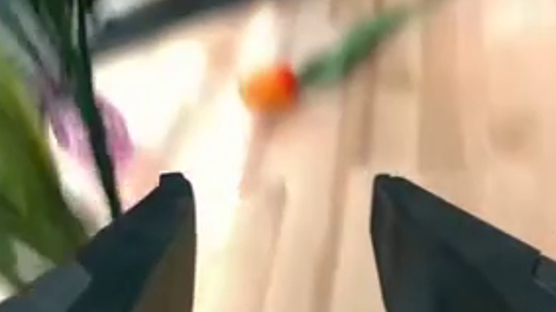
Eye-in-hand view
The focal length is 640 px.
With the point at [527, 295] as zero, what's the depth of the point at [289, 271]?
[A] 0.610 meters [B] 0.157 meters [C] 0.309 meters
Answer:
C
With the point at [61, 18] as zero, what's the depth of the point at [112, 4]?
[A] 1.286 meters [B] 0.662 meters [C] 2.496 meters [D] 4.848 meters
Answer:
B
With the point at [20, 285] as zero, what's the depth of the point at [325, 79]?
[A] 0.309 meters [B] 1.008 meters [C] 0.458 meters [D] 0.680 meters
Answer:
A
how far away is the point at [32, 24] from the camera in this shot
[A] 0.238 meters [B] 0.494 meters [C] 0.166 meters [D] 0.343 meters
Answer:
C
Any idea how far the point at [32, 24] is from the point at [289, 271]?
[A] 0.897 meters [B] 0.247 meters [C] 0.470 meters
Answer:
B
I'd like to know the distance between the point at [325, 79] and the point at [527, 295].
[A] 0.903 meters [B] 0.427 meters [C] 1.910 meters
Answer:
B
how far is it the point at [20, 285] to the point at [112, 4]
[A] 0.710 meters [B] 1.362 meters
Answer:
A
